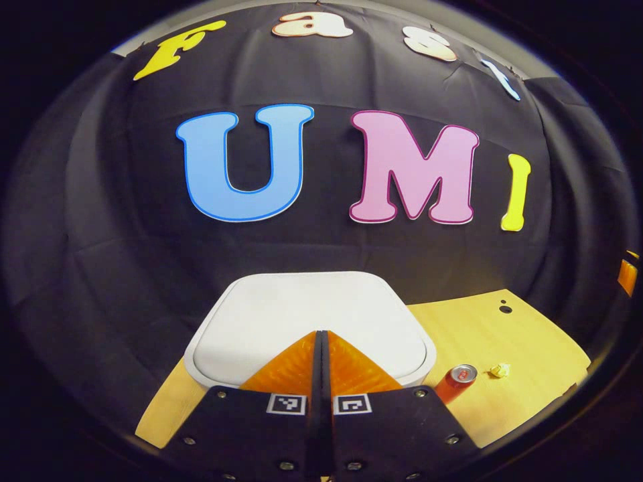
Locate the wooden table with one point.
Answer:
[514, 334]

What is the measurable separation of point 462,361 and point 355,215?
50.4 cm

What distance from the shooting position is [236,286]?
0.261 m

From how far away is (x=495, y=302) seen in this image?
1.903 feet

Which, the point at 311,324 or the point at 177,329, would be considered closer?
the point at 311,324

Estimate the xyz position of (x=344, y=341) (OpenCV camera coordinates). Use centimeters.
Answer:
(1.6, 7.7, 13.0)

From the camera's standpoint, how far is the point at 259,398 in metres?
0.060

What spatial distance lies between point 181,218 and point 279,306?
42.2cm

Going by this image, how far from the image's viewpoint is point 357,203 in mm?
476

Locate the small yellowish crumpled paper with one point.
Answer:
(500,369)

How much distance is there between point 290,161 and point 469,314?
2.424ft

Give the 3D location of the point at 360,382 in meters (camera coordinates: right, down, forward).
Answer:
(0.019, 0.077, 0.080)

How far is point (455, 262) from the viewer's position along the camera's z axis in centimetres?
56.5

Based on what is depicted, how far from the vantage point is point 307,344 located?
0.126 m

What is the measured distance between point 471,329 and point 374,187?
1.810 feet

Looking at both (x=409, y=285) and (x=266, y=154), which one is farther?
(x=409, y=285)

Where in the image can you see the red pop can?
(455, 381)

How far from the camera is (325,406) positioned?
0.208ft

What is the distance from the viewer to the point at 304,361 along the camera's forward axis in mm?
103

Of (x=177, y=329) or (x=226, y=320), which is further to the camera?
(x=177, y=329)
